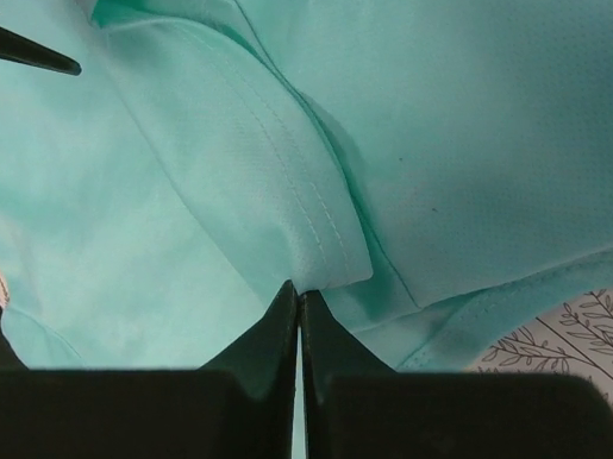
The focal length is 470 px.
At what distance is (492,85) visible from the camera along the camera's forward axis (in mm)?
118

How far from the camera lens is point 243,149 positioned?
15.2cm

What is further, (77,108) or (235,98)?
(77,108)

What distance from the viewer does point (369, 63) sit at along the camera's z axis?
0.14 metres

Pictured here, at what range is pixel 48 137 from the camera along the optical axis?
25.4 cm

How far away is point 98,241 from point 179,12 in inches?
5.70

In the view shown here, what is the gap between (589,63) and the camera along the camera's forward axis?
0.10 m

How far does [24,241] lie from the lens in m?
0.31

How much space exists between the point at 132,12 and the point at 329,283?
0.12m

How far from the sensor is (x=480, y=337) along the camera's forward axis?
14.2 cm

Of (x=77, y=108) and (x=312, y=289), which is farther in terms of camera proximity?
(x=77, y=108)

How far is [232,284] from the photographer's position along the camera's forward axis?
0.21 m

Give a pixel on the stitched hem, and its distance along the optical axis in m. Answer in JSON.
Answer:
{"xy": [304, 200], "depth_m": 0.143}

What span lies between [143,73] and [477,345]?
0.15 metres

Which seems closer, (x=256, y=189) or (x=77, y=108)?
(x=256, y=189)

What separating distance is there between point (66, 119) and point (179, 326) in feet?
0.40

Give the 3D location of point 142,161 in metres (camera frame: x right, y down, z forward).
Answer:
(-0.076, -0.031, 0.214)

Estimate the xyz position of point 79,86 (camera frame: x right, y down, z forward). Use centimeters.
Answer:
(-10.9, -6.9, 22.3)
